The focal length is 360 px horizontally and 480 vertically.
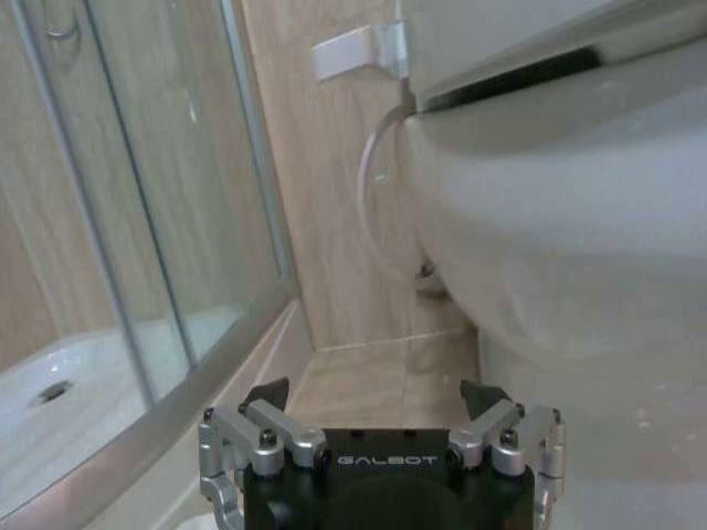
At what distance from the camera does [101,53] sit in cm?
49.1

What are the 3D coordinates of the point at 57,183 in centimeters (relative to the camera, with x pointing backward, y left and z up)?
(-98.4, 82.7, 17.7)

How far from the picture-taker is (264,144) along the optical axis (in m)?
0.863

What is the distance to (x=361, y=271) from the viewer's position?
2.905 feet

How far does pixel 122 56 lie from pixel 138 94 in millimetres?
42

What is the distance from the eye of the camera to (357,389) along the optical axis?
2.692ft

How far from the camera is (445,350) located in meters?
0.856

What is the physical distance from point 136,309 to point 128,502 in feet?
0.654

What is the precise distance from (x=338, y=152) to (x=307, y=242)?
0.613ft

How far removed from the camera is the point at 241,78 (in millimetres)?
822

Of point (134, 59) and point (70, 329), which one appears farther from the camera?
point (70, 329)

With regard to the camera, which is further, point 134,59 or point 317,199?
point 317,199

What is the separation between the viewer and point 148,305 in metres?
0.543

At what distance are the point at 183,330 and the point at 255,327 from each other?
7.86 inches

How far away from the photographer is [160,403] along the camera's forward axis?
1.758ft

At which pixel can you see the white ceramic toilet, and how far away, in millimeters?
(563, 200), 163 millimeters

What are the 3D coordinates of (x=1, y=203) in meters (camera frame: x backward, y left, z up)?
(-1.027, 1.021, 0.141)

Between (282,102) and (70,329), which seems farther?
(70,329)

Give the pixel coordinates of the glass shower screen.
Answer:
[155, 211]
